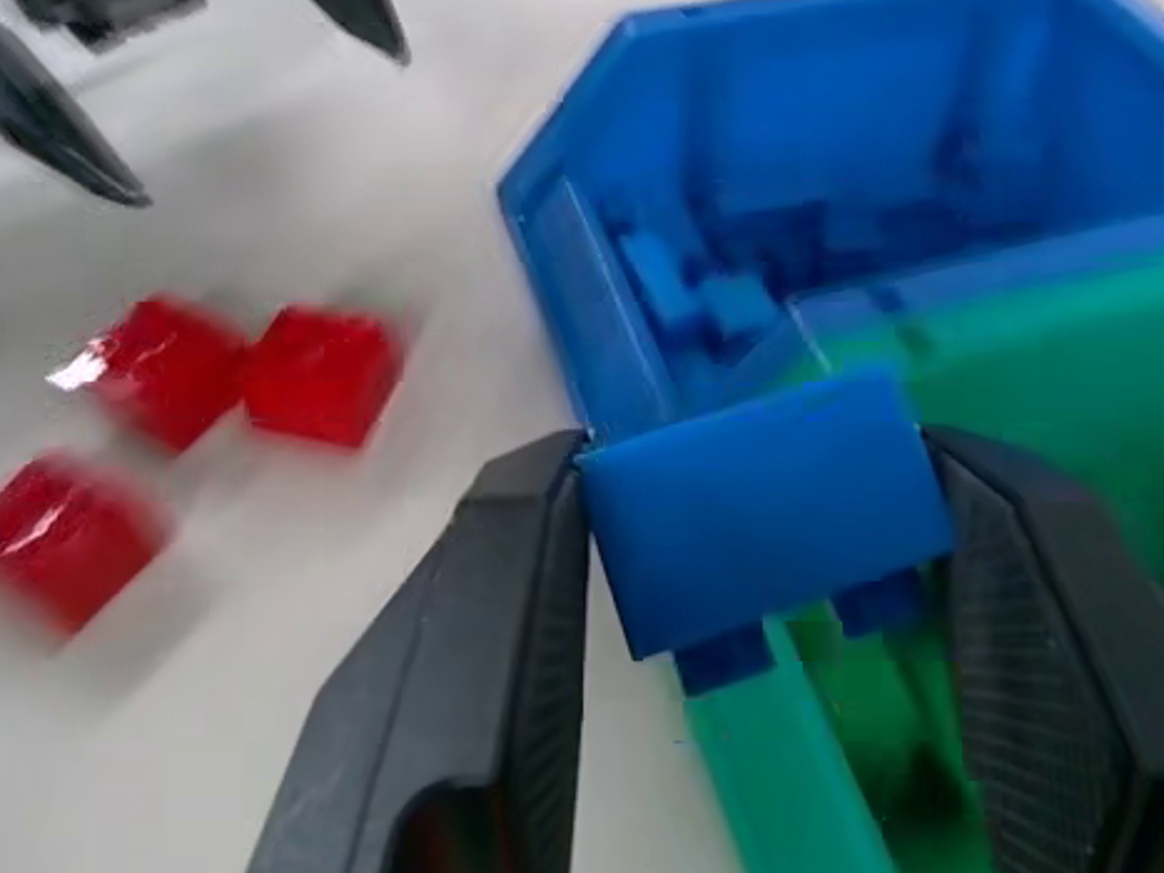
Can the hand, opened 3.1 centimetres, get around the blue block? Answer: Yes.
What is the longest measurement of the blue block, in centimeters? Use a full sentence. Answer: A ruler laid along the blue block would read about 3.2 centimetres.
